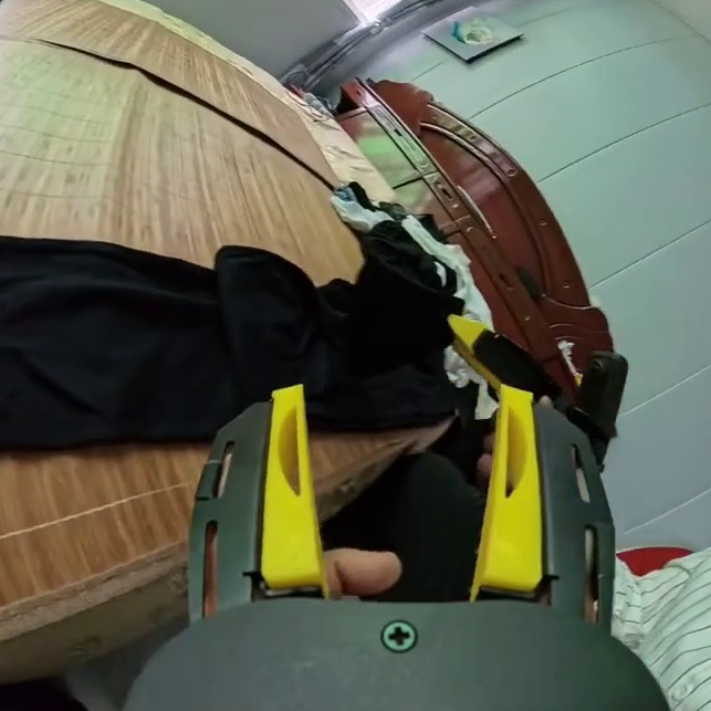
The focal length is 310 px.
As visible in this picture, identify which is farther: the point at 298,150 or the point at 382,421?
the point at 298,150

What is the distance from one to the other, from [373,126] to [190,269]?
6.769 feet

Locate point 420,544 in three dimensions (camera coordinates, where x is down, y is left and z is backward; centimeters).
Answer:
(31.5, -10.2, -45.1)

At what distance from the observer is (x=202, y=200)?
0.458 metres

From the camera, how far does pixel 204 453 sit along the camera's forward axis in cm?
26.3

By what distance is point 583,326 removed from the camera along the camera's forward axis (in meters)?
1.346

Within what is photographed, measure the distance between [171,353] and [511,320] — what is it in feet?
4.658

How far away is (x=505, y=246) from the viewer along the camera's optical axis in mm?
1503

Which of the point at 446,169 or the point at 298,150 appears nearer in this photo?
the point at 298,150

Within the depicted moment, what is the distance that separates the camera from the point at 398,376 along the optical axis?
0.598m

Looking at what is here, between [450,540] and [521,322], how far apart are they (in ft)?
3.903

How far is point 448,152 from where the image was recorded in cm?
169.3

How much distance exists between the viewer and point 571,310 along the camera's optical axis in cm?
137.8

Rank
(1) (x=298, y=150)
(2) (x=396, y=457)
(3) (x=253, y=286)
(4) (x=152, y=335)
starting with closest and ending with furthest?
(4) (x=152, y=335), (3) (x=253, y=286), (2) (x=396, y=457), (1) (x=298, y=150)

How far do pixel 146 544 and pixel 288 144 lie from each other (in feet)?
3.848

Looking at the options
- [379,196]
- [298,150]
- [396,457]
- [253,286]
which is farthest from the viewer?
[379,196]

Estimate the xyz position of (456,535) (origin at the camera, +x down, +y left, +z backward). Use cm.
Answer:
(30.5, -16.5, -45.1)

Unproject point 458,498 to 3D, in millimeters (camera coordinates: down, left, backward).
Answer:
(263, -187, -515)

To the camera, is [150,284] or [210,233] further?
[210,233]

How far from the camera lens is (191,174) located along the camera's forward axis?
1.533 ft

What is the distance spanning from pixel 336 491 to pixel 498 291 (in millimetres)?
1330

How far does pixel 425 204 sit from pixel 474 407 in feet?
3.977

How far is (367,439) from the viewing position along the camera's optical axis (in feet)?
1.571
